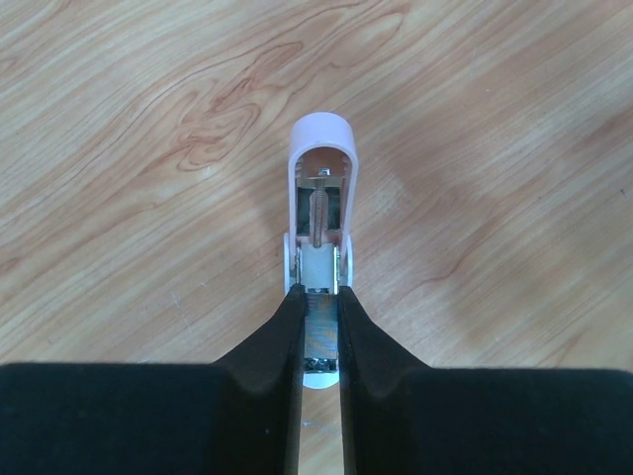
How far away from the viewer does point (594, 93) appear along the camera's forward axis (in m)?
0.21

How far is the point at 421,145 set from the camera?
0.664 feet

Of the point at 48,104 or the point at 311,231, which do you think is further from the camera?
the point at 48,104

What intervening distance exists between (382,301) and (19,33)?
8.12 inches

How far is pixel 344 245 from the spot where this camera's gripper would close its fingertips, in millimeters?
22

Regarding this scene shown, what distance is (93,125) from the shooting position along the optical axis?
19.4 cm

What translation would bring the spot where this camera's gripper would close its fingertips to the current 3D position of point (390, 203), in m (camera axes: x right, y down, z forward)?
(0.032, -0.036, 0.049)

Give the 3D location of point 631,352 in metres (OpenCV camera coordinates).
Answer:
(0.150, 0.055, 0.198)

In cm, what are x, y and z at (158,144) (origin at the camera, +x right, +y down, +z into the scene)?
(-7.2, -4.2, 19.5)

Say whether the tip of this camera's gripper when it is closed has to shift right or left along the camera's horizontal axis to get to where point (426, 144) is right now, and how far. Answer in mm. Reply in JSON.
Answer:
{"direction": "right", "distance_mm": 50}

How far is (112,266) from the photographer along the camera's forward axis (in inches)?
7.42

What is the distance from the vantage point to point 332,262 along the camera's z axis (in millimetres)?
160

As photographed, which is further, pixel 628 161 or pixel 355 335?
pixel 628 161

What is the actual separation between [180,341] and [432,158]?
5.60 inches

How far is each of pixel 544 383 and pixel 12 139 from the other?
22.8 centimetres

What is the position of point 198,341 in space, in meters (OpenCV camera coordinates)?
(-0.052, 0.046, 0.187)

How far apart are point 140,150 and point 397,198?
11.9 centimetres

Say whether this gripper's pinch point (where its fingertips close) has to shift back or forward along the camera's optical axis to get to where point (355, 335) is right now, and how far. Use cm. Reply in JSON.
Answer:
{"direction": "back", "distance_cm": 5.1}

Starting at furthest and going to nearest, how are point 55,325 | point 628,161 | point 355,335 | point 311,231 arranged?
point 628,161 > point 55,325 > point 311,231 > point 355,335

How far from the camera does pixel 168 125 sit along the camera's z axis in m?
0.20

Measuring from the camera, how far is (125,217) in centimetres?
19.1

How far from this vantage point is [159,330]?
0.614 ft

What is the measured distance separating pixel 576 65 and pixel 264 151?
0.16 m

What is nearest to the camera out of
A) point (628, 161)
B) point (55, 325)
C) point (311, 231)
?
point (311, 231)

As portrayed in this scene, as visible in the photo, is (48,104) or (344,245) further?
(48,104)

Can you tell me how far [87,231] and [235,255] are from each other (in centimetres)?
6.6

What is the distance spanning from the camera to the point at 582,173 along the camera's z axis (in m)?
0.20
